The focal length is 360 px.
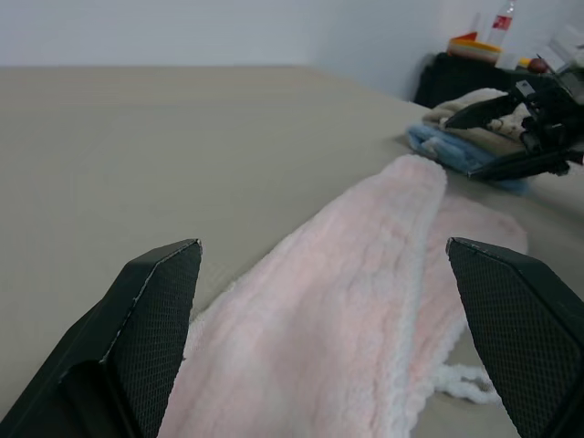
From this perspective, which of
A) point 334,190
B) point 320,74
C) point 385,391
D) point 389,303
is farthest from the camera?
point 320,74

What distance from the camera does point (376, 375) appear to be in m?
0.170

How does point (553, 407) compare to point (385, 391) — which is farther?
point (385, 391)

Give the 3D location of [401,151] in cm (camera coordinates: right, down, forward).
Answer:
(14.1, -9.2, 47.2)

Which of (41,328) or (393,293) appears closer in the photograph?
(41,328)

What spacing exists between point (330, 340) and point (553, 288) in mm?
131

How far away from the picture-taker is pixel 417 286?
23.1 cm

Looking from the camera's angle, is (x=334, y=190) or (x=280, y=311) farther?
(x=334, y=190)

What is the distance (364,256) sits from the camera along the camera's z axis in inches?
10.13

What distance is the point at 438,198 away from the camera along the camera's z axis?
1.172 feet

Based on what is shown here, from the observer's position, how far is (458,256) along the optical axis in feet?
0.319

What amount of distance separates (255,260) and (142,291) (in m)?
0.174

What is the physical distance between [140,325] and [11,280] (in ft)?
0.584

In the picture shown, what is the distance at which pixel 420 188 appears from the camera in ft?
1.218

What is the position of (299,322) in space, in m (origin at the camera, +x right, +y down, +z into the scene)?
(0.003, 0.055, 0.195)

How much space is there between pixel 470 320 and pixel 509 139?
0.374 meters

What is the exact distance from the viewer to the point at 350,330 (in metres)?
0.191

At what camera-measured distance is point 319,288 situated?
22.1 centimetres

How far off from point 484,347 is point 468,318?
0.010m

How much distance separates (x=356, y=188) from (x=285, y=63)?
2.046 feet

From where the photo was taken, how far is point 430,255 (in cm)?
27.1

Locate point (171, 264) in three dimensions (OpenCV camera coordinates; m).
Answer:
(-0.028, 0.010, 0.081)

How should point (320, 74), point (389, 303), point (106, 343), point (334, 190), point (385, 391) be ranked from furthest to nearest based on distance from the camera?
point (320, 74), point (334, 190), point (389, 303), point (385, 391), point (106, 343)
